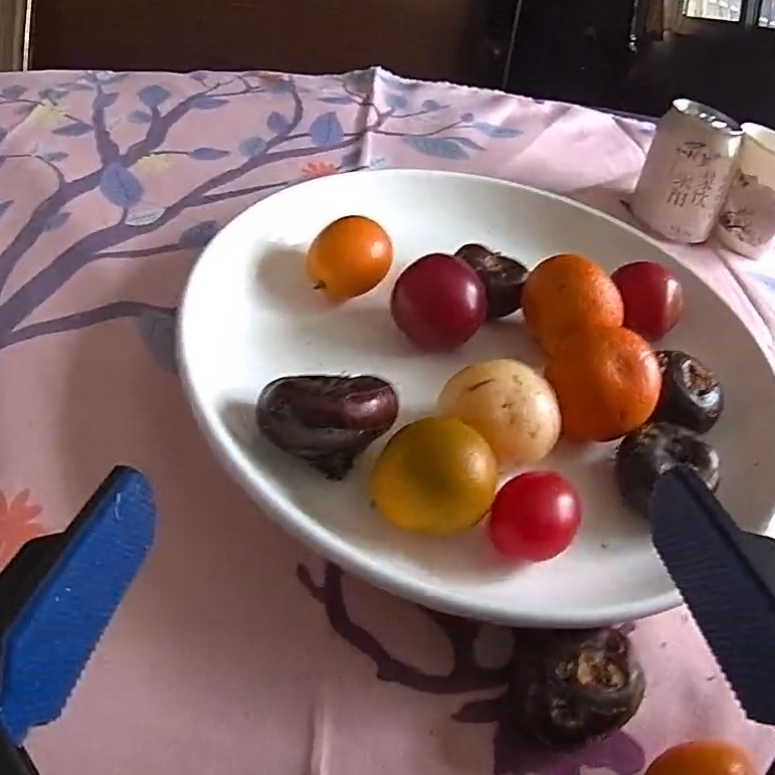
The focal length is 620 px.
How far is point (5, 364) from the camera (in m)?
0.216
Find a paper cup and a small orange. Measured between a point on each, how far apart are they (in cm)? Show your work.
Paper cup: at (774, 178), depth ≈ 36.4 cm
Small orange: at (601, 373), depth ≈ 21.2 cm
Difference in the image plane ≈ 21.6 cm
Depth difference = 36.4 − 21.2 = 15.2 cm
Straight-line distance = √(difference in the image plane² + depth difference²) = √(21.6² + 15.2²) = 26.4 cm
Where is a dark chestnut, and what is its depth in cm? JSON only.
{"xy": [573, 682], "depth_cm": 14.1}
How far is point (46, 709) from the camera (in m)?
0.060
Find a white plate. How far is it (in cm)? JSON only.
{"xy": [255, 324], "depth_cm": 24.7}
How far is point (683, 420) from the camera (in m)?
0.230
